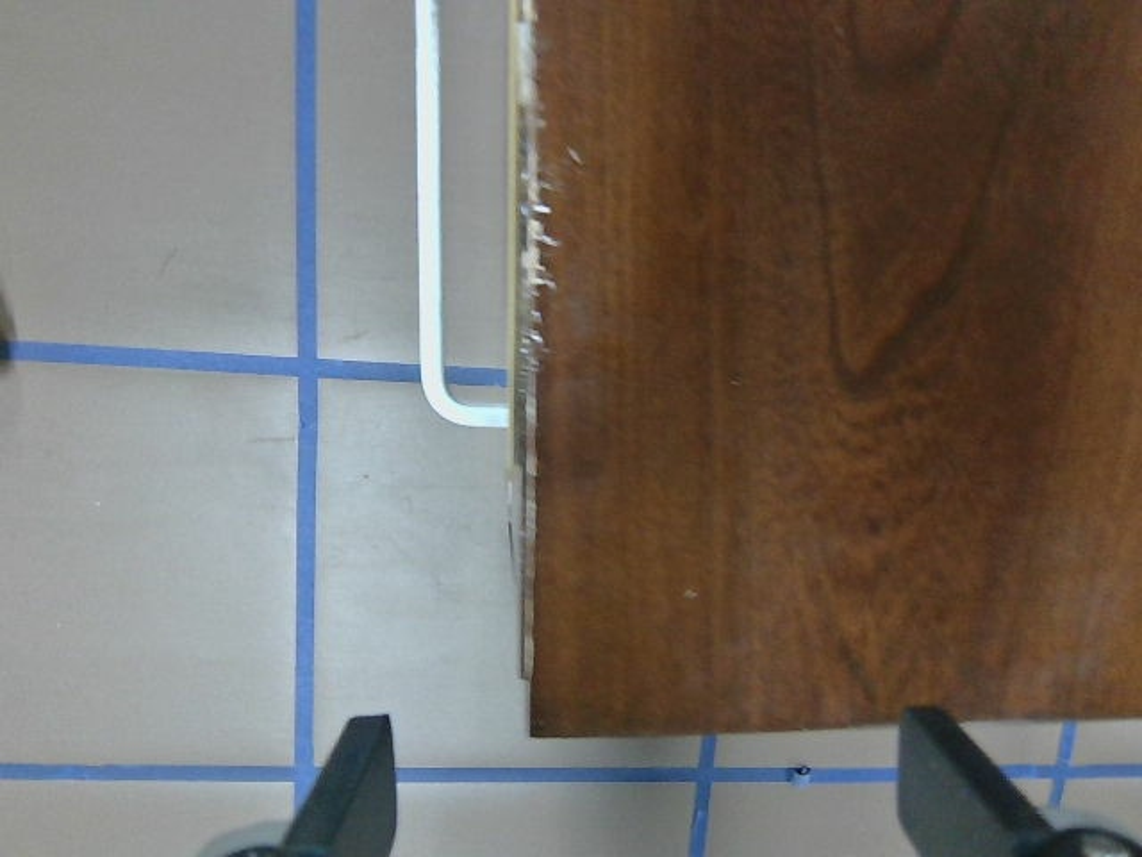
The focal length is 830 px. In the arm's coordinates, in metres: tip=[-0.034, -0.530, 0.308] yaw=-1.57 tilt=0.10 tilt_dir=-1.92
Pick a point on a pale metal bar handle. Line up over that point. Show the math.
Pale metal bar handle: at (430, 52)
Going straight down, the gripper lands at: (589, 579)
Error right in the picture: about -0.053 m
Error up in the picture: about 0.209 m
Picture right, in the arm's axes = (cos(yaw), sin(yaw)) = (cos(-1.57), sin(-1.57)) = (0.001, -1.000)
Picture up, in the arm's axes = (-sin(yaw), cos(yaw)) = (1.000, 0.001)
Move = error right * picture right + error up * picture up = -0.053 * (0.001, -1.000) + 0.209 * (1.000, 0.001) = (0.209, 0.053) m
Goal = tip + move = (-0.034, -0.530) + (0.209, 0.053) = (0.175, -0.477) m
Length of the move = sqrt(0.209^2 + 0.053^2) = 0.216 m
Already lined up (within 0.02 m)? 0.216 >= 0.02, so no
